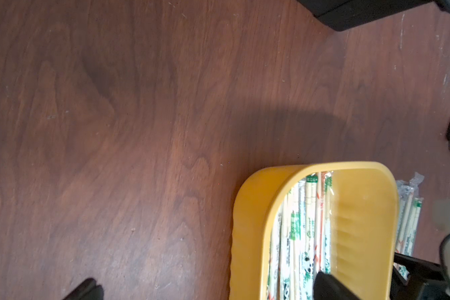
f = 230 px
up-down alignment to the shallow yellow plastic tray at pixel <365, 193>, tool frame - Down by 5.5 cm.
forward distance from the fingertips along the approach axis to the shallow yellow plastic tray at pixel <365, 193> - 13.1 cm.
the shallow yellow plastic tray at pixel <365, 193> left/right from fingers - Right by 16.4 cm.
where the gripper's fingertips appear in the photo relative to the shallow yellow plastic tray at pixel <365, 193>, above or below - Below.
